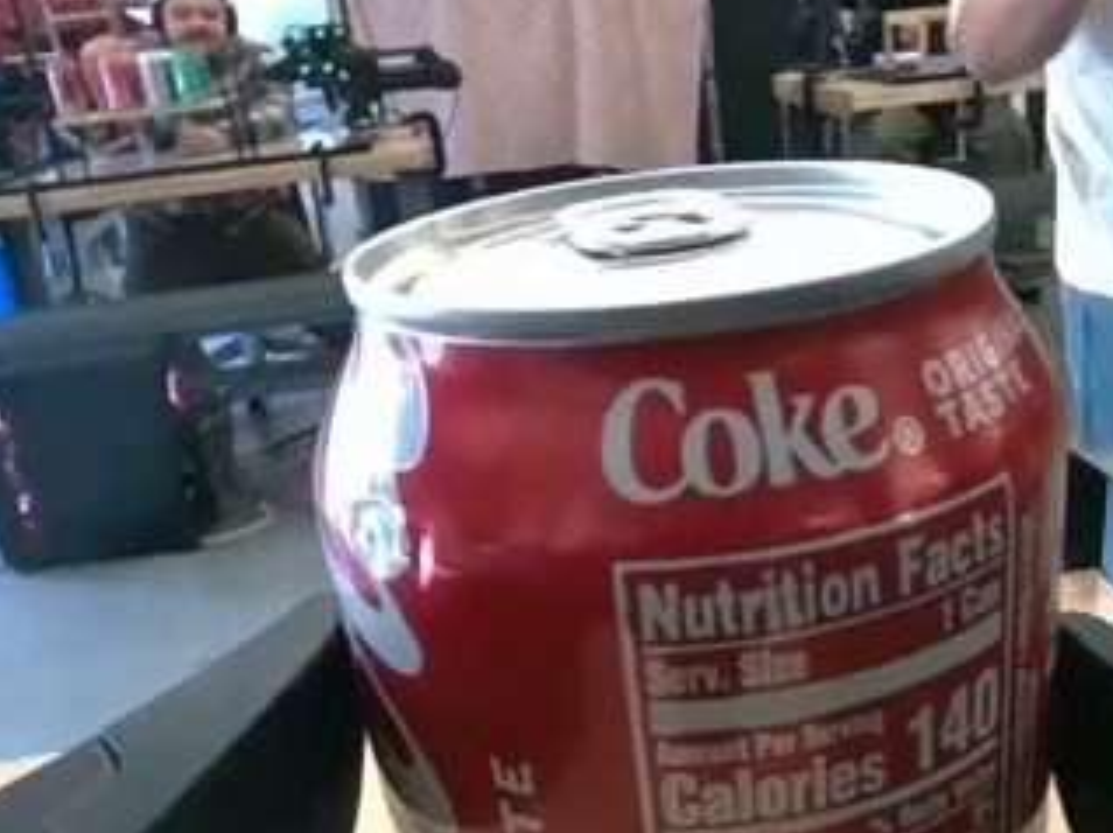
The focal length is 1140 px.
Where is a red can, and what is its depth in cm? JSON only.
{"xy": [687, 701], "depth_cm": 7.7}
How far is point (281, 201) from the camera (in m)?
3.031
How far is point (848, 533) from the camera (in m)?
0.075
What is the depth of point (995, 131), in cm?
317.7
